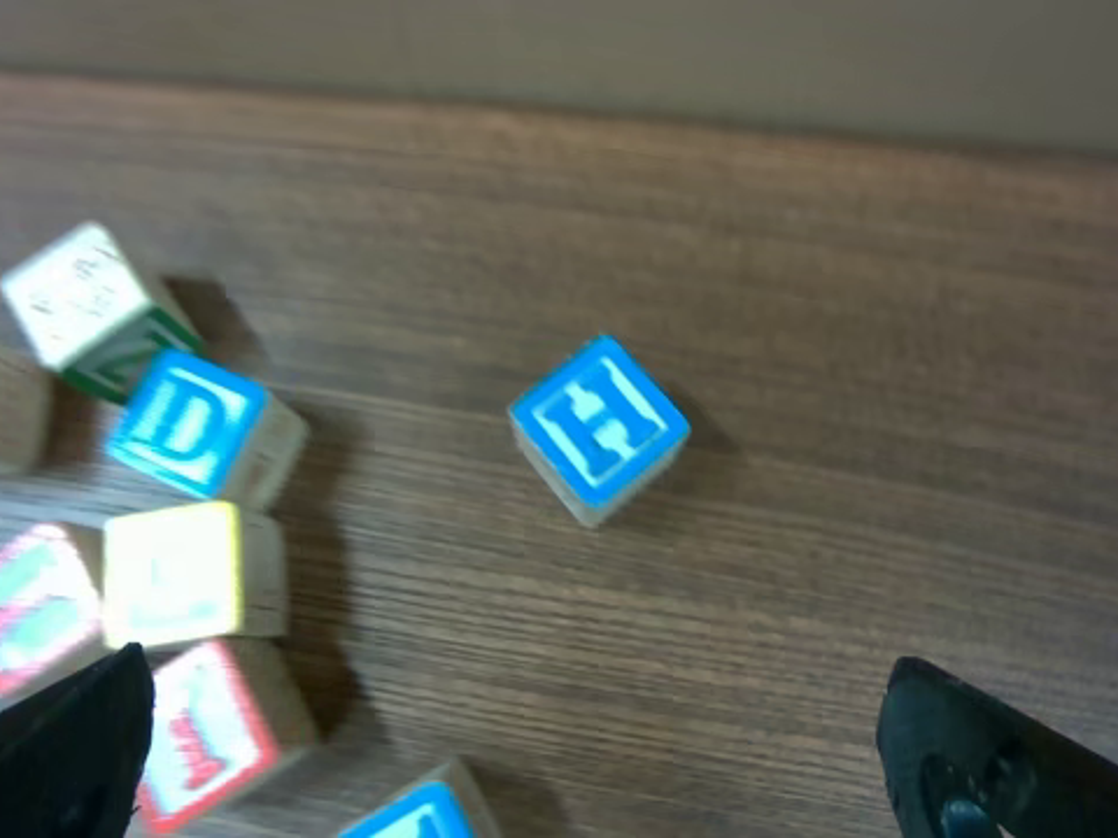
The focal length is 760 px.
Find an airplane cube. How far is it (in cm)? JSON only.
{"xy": [101, 317], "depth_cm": 18.6}
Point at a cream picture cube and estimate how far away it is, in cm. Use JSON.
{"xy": [194, 557], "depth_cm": 16.7}
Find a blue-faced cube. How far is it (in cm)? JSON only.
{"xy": [599, 422], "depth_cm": 17.0}
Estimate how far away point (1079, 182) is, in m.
0.212
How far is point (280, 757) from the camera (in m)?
0.158
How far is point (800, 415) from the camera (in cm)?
19.8
